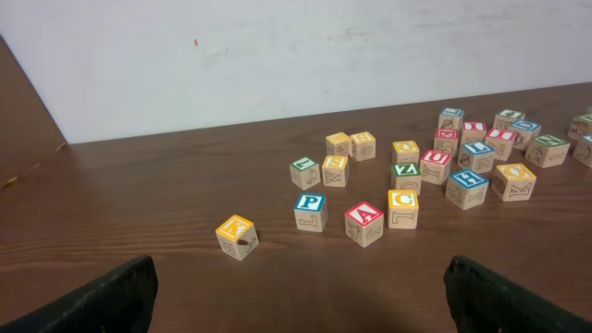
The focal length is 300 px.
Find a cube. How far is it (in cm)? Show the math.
Pixel: (235, 232)
Edges: (223, 250), (251, 222)
Size in pixels = sqrt((251 - 223)**2 + (250 - 222)**2) = 40 px
Physical size ~ 4.4 cm
Distance = focal length * physical size / size in pixels = 300 * 4.4 / 40 = 33.0 cm
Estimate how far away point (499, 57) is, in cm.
55.6
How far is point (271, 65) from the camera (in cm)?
56.9
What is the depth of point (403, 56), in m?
0.56
